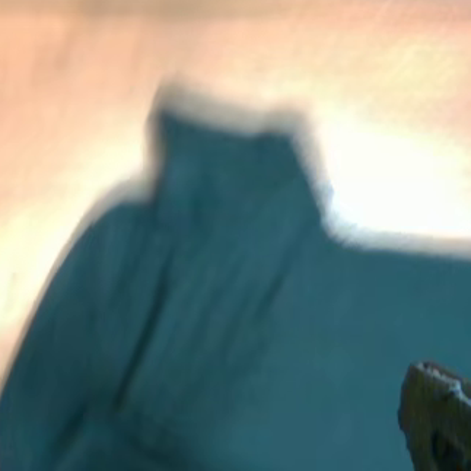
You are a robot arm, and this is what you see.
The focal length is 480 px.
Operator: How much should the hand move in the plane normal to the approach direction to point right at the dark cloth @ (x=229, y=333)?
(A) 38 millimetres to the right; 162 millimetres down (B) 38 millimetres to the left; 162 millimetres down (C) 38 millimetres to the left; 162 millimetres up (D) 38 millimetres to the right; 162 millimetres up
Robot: (A) 38 millimetres to the right; 162 millimetres down
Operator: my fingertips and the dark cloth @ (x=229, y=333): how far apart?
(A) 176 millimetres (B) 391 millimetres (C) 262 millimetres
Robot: (C) 262 millimetres
